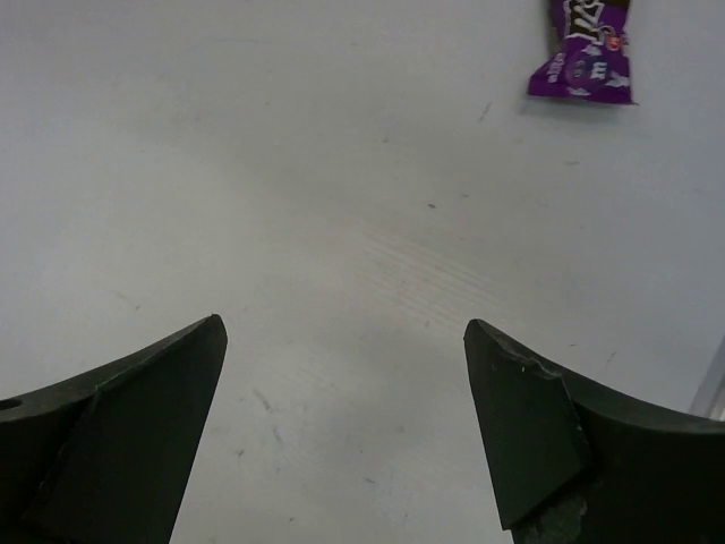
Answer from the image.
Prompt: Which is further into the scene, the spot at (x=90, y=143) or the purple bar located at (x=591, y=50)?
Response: the spot at (x=90, y=143)

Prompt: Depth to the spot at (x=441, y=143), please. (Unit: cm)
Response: 28.1 cm

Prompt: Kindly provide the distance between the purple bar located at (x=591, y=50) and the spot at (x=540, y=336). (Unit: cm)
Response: 16.8 cm

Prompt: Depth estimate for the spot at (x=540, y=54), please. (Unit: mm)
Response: 280 mm

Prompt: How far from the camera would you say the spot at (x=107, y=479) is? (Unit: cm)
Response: 8.1 cm

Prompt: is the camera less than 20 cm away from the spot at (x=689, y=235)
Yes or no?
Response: no

